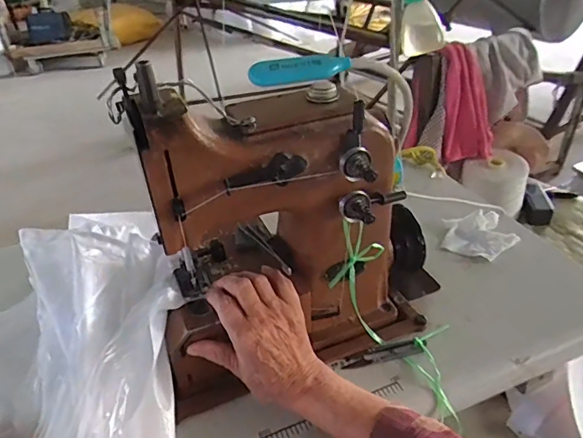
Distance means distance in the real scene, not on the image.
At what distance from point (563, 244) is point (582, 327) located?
0.627m

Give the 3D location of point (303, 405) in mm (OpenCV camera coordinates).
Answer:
(12, 175, 446)

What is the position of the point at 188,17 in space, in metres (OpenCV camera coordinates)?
(-0.537, -1.053, 2.494)

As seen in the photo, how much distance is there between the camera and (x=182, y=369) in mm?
500

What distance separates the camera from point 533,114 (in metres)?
2.373

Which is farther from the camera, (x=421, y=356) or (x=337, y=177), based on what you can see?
(x=421, y=356)

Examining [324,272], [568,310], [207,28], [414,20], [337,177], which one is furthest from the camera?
[207,28]

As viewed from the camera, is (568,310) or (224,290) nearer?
(224,290)

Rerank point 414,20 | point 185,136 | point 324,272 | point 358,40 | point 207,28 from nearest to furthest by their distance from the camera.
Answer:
point 185,136
point 324,272
point 414,20
point 207,28
point 358,40

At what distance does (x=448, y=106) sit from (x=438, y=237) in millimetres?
601

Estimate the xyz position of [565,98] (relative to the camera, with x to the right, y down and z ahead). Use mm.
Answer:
(1338, -589, 2318)

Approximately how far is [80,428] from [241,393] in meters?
0.157

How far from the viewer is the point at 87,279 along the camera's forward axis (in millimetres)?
524

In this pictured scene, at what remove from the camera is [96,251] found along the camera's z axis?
1.823 feet

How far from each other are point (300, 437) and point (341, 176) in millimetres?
261

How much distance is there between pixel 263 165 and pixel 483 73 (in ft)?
3.382

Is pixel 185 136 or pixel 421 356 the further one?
pixel 421 356

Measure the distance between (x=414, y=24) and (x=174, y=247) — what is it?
0.576 metres

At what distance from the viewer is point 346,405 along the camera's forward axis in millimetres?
438

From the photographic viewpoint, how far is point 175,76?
104.82 inches

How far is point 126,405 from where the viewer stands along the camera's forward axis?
0.421m

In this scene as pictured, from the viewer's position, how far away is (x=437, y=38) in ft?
2.537

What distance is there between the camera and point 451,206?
0.727m
